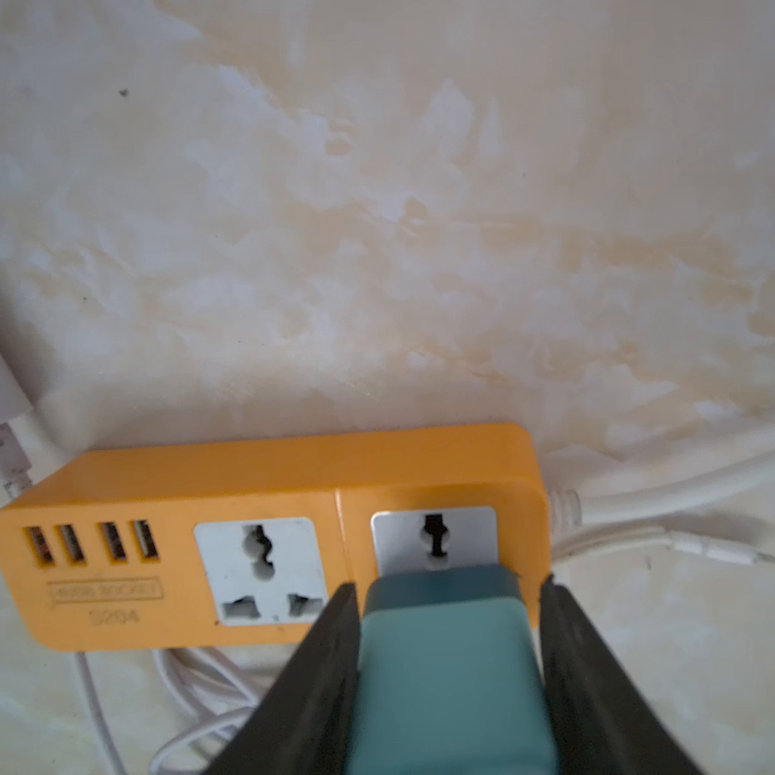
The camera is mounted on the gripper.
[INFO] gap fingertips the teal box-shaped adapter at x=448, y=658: 0.6 inches.
